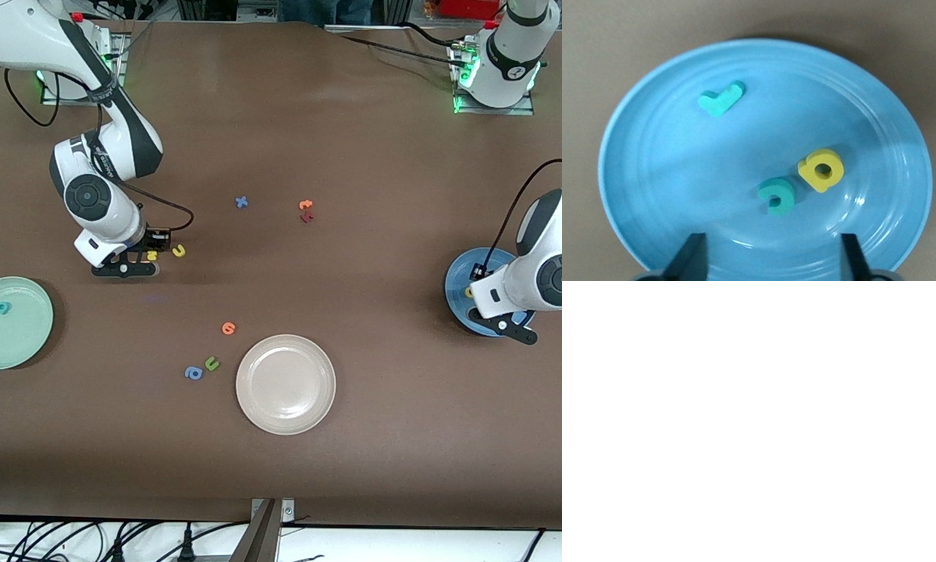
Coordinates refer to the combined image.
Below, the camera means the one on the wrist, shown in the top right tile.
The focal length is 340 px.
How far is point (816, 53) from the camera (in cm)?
16.9
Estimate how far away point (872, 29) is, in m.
0.186
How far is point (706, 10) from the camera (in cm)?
18.3
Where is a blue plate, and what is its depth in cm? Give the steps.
Pixel: (652, 160)
Edge pixels: (597, 177), (931, 177)
Apparent size = 931 - 597 = 334 px
Actual size ≈ 19.2 cm
Distance from the camera = focal length × actual size / apparent size = 340 × 19.2 / 334 = 19.5 cm
